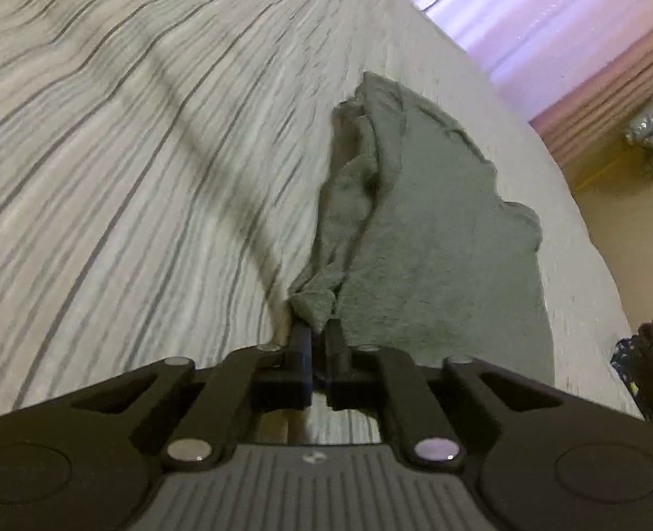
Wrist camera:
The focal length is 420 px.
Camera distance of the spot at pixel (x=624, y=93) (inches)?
63.4 inches.
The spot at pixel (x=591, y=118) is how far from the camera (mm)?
1733 millimetres.
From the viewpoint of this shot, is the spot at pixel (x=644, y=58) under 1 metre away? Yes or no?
No.
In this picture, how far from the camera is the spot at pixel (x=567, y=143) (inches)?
72.9 inches.
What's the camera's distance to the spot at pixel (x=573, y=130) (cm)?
179.9 centimetres.
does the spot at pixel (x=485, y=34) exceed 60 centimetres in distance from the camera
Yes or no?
Yes.
